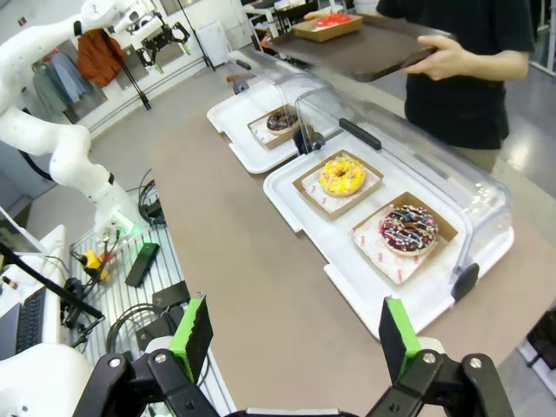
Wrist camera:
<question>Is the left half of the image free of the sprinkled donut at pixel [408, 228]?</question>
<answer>yes</answer>
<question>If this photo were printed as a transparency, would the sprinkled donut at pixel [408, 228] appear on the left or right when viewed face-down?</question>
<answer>left</answer>
